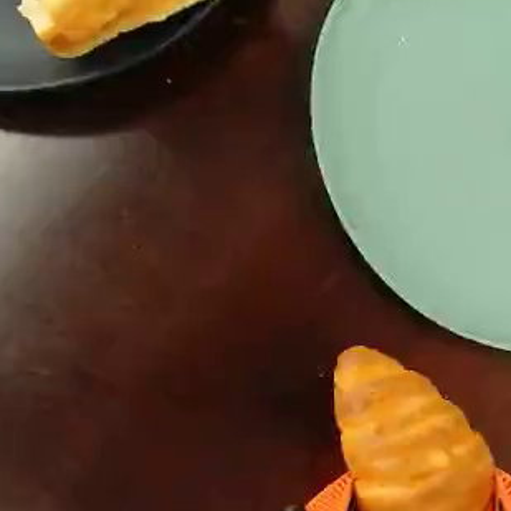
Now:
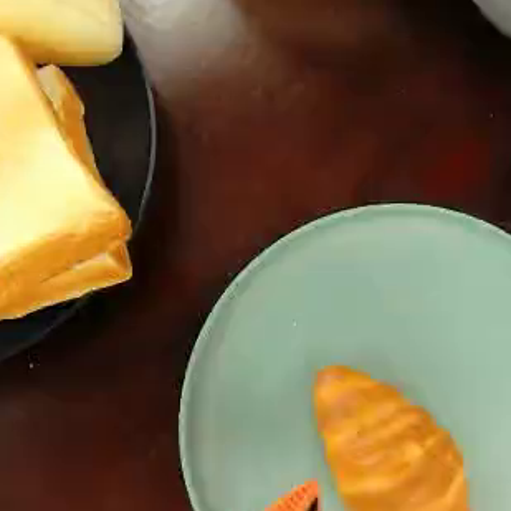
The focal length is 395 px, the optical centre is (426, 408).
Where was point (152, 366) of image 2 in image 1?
[276, 81]
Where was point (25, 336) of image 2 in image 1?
[168, 34]
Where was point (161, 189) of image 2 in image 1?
out of view
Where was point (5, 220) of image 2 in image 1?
out of view
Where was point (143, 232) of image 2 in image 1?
out of view
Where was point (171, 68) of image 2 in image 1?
out of view
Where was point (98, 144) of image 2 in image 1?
out of view
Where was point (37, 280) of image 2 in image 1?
out of view
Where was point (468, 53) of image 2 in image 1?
out of view
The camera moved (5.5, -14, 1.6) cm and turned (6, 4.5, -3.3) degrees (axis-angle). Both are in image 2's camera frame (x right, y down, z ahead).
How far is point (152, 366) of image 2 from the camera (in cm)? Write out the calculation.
In image 1: (276, 81)
Lens distortion: too large to triangulate
Depth ≈ 20.9 cm
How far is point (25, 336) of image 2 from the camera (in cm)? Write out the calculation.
In image 1: (168, 34)
Lens distortion: too large to triangulate
Depth ≈ 18.2 cm
